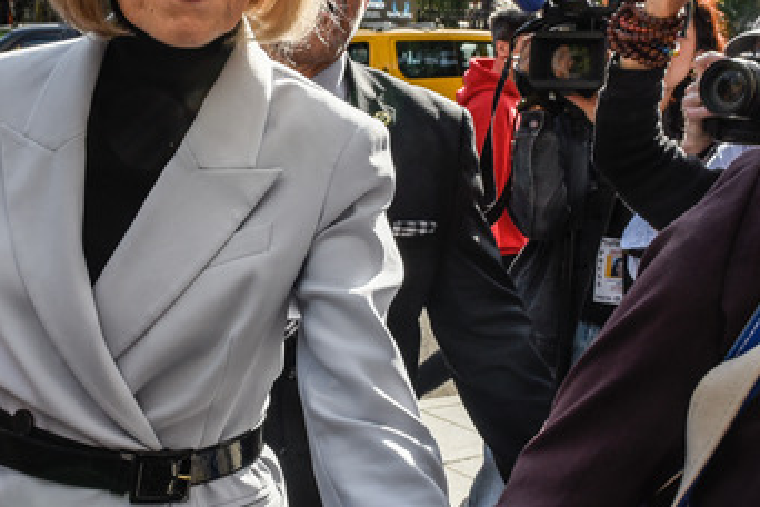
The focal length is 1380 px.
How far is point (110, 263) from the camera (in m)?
1.153
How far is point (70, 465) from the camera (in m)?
1.125
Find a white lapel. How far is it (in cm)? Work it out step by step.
Position in the image: (61, 232)
Edges: (52, 67), (132, 436)
Apparent size = sqrt((132 - 52)^2 + (436 - 67)^2) = 378 px
True size: about 31.8 cm
Distance from the camera = focal length * true size / apparent size = 1380 * 31.8 / 378 = 116.1 cm
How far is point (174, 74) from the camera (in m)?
1.238
